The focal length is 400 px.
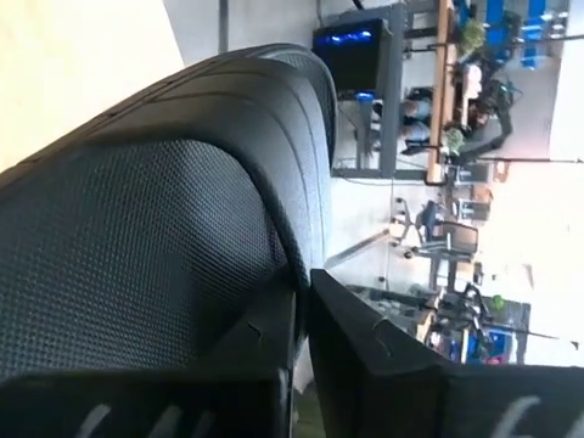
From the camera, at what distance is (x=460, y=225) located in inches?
188.94

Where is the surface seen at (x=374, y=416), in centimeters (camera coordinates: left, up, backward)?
(-1.1, -2.8, -5.6)

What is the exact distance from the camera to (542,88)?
160.56 inches

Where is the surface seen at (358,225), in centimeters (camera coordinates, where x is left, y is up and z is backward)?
(-67.2, -6.9, -410.1)

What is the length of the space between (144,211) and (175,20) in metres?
1.84

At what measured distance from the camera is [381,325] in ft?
0.24

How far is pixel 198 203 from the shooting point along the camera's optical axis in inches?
4.28

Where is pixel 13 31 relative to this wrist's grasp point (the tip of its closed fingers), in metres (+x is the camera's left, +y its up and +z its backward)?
(0.155, 0.121, -0.094)

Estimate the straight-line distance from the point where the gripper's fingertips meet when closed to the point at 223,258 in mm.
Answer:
25

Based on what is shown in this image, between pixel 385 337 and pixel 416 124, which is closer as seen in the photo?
pixel 385 337

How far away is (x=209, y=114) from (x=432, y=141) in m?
2.90

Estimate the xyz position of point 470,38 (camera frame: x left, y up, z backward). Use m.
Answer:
(-1.198, 1.221, -2.732)

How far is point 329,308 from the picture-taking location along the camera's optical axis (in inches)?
3.18

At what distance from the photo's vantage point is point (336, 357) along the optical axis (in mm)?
72

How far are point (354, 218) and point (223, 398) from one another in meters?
3.98

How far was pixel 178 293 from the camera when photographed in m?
0.11

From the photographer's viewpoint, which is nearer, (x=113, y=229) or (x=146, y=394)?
(x=146, y=394)

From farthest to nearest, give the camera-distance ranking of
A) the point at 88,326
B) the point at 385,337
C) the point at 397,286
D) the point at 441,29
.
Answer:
the point at 397,286 > the point at 441,29 > the point at 88,326 > the point at 385,337

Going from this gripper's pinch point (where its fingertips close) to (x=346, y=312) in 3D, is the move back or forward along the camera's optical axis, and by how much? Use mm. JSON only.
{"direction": "back", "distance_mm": 30}

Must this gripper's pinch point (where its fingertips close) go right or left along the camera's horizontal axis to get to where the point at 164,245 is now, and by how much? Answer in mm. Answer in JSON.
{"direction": "left", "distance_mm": 38}

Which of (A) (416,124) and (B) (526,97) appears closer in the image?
(A) (416,124)

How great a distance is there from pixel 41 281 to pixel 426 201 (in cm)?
541.1

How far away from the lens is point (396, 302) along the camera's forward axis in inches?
156.54

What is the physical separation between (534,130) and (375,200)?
169.4 cm

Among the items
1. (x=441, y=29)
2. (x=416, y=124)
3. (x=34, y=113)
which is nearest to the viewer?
(x=34, y=113)

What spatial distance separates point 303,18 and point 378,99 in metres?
0.74

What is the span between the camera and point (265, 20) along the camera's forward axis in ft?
7.44
